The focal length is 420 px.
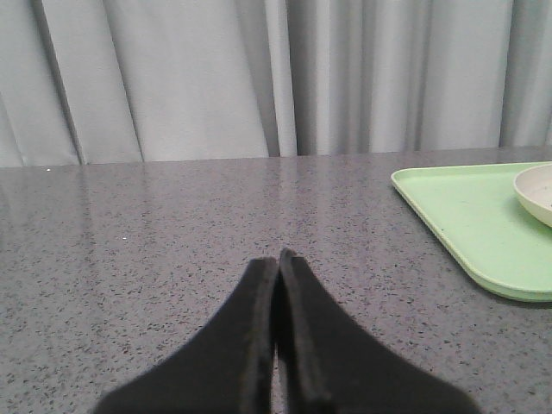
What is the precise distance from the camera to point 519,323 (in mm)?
255

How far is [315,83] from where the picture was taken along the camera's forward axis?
0.635m

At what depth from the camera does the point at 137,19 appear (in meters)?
0.591

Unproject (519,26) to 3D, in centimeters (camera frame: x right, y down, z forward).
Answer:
(34.7, -23.0, 60.8)

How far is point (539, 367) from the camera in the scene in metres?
0.220

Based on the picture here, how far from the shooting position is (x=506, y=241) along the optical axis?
1.151 ft

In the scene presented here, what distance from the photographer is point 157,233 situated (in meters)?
0.403

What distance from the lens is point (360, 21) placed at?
24.05 inches

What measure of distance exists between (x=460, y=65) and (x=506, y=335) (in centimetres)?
47.5

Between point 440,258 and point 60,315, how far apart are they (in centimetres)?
27.8

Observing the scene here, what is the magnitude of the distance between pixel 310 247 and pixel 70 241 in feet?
0.732

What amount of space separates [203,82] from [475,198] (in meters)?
0.396

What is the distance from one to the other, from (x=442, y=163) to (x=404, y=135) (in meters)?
0.098

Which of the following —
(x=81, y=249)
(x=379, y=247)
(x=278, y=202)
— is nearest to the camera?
(x=379, y=247)

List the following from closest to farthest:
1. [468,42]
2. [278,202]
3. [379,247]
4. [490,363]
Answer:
[490,363], [379,247], [278,202], [468,42]

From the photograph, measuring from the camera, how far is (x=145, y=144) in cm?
65.3

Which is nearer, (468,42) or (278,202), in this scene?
(278,202)

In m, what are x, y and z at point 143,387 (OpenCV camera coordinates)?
(-0.019, 0.028, 0.061)

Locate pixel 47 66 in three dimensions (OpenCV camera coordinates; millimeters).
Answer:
(-328, -173, 609)

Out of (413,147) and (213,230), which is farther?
(413,147)

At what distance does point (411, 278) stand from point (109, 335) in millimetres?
208

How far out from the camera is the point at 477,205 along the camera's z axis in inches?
16.74

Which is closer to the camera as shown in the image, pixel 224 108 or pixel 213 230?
pixel 213 230
